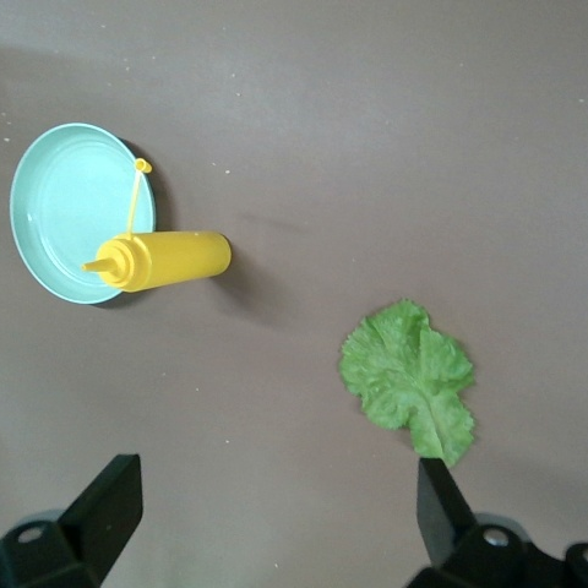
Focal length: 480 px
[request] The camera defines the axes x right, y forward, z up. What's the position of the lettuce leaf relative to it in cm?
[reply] (8.7, 44.5, -7.2)
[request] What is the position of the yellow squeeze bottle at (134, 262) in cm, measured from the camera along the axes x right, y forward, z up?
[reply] (-13.9, 36.2, 2.6)
